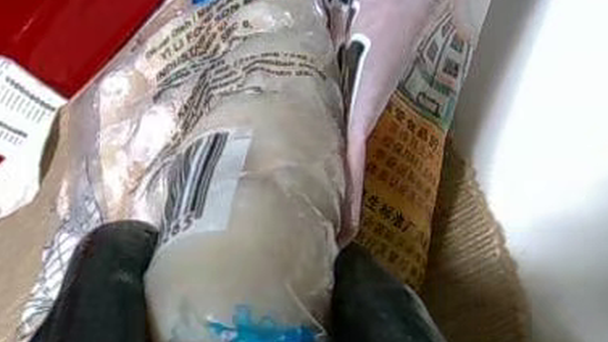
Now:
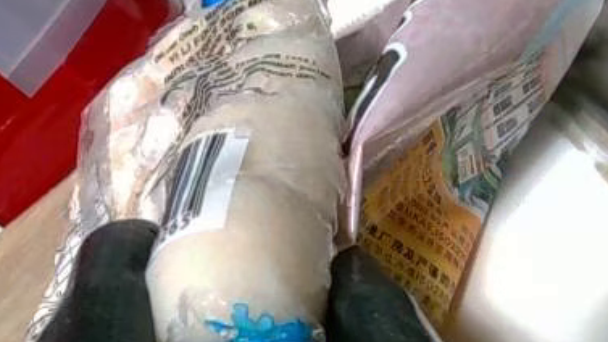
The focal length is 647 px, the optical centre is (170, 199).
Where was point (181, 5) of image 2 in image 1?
out of view
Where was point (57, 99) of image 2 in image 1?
out of view
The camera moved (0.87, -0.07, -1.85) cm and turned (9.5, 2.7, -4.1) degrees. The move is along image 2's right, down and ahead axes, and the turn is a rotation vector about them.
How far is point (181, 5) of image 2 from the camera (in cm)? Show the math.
Match in image 1: out of view, so can't triangulate
Estimated depth ≈ 46.2 cm
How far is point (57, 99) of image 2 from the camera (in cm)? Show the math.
Match in image 1: out of view, so can't triangulate
Estimated depth ≈ 38.8 cm
